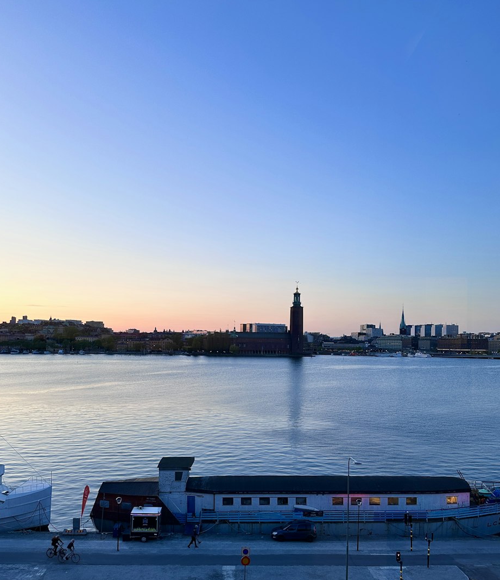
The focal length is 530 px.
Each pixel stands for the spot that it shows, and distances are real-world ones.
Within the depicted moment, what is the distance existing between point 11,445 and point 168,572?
144ft

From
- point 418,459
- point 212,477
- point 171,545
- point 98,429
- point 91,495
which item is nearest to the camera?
point 171,545

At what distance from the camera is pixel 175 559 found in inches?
960

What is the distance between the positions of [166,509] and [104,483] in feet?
14.9

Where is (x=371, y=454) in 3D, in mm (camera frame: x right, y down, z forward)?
(12975, 17743, 57542)

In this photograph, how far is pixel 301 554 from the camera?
25413 mm

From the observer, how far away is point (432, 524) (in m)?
30.3

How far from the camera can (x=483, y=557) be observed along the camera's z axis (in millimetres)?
25552

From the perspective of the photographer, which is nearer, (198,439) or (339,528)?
(339,528)

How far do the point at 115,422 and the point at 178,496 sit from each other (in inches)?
1876

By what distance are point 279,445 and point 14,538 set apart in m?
38.0

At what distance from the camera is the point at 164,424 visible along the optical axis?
244ft

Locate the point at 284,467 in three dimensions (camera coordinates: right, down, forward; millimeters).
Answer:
(3297, 16934, 50941)

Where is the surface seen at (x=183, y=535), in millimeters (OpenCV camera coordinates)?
(-3519, 13067, 28339)

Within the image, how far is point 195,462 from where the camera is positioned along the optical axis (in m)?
52.1

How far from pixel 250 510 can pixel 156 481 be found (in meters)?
6.11

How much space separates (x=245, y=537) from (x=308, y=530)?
334cm

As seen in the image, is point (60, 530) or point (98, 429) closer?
point (60, 530)

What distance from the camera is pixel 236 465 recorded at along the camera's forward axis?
168 feet

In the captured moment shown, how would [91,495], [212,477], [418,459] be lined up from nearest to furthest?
[212,477], [91,495], [418,459]

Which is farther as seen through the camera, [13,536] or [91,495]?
[91,495]

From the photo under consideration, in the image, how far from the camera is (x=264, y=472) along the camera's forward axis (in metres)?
49.0

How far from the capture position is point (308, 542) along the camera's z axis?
27.3 meters
